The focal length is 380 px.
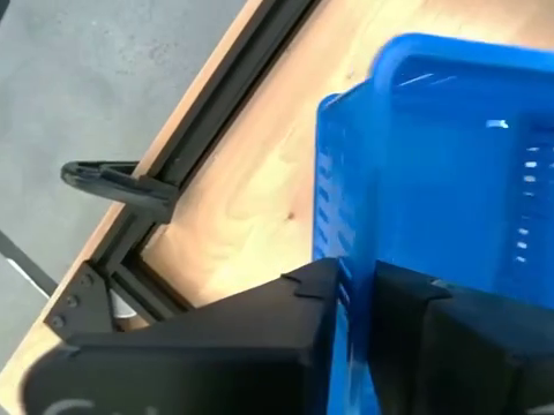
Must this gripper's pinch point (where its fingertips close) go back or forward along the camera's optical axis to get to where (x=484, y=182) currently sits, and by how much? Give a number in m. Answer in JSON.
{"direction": "forward", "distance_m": 0.064}

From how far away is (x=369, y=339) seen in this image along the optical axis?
0.084 meters

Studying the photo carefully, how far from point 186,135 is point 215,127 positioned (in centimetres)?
2.1

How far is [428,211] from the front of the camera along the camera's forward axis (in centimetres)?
17.5

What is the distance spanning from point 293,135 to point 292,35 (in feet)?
0.195

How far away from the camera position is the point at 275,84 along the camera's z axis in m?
0.230

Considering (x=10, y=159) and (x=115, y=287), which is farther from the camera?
(x=10, y=159)

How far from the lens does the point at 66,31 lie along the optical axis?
105.3cm

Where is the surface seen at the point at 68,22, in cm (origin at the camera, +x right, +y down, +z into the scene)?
(-55.1, -49.3, 104.6)

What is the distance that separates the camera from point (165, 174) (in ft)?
0.842

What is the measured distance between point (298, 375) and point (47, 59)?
130.5 cm

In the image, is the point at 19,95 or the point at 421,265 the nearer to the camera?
the point at 421,265

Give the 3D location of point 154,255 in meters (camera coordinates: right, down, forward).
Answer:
(-0.086, 0.034, 0.273)

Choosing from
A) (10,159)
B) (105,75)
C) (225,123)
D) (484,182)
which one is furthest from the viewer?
(10,159)

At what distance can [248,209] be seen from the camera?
0.246 meters

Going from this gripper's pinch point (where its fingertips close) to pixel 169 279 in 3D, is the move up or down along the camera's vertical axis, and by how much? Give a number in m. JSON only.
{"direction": "down", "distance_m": 0.031}

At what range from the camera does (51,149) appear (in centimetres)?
113.3

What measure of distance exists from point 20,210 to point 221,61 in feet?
4.022

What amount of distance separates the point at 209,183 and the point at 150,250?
67 mm

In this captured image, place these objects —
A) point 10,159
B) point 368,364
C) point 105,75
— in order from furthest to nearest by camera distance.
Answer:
point 10,159, point 105,75, point 368,364

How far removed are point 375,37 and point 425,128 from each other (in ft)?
0.249

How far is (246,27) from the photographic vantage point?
22.6 centimetres

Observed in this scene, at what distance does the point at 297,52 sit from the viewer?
22.4cm

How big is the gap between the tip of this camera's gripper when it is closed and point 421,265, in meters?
0.089

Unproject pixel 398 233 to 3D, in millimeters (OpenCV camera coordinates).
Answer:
(59, 13, 175)

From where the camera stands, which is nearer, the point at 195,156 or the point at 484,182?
the point at 484,182

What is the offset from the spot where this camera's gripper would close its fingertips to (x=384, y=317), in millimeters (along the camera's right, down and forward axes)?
(2, 3, -33)
